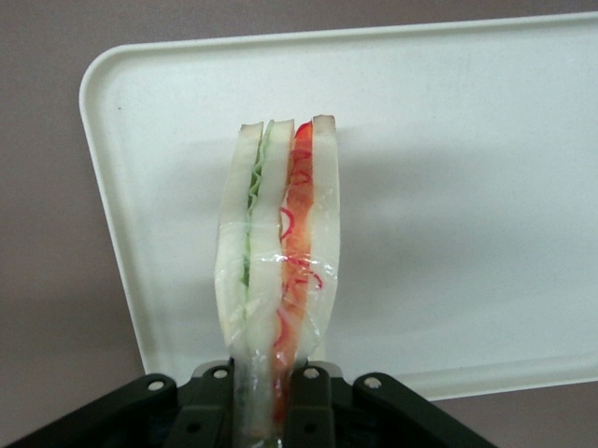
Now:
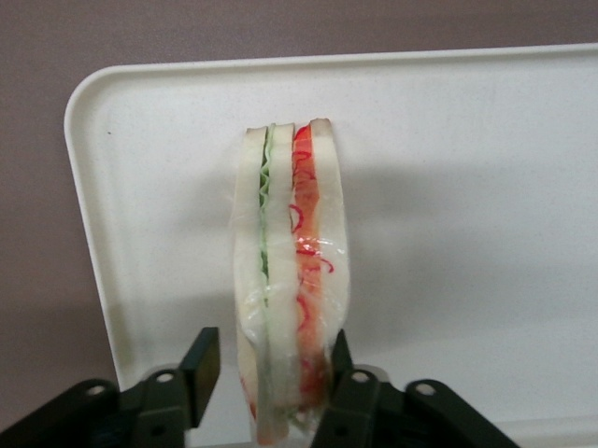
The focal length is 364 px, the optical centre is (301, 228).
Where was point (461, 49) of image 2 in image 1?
[438, 22]
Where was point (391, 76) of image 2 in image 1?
[376, 49]
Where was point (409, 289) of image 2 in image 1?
[397, 245]
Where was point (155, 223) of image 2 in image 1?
[165, 191]
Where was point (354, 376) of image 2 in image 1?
on the gripper
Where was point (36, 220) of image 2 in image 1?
[55, 192]
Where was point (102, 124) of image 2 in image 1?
[113, 100]
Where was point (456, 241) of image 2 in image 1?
[438, 200]
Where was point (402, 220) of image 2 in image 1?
[388, 182]
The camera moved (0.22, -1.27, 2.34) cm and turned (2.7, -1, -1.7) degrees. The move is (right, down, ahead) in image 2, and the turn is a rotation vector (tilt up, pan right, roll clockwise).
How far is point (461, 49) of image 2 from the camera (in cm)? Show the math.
Same point in image 1: (438, 22)
Lens distortion: small
Corrected for the turn = (438, 22) rotated by (-2.7, 1, 1.7) degrees = (448, 47)
Disparity in x = 448 − 461 = -13 px
Pixels from centre = 448 − 301 = 147 px
Depth = (focal length × move right − pixels from centre × move ahead) ÷ disparity = (364 × 0.22 − 147 × 2.34) ÷ (-13) = (80.08 − 343.98) ÷ (-13) = -263.9 ÷ (-13) = 20.3 cm
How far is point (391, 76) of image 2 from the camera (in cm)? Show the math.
Same point in image 1: (376, 49)
Lens distortion: small
Corrected for the turn = (376, 49) rotated by (-2.7, 1, 1.7) degrees = (386, 72)
Disparity in x = 386 − 391 = -5 px, too small to triangulate
Estimated depth ≈ 19.7 cm
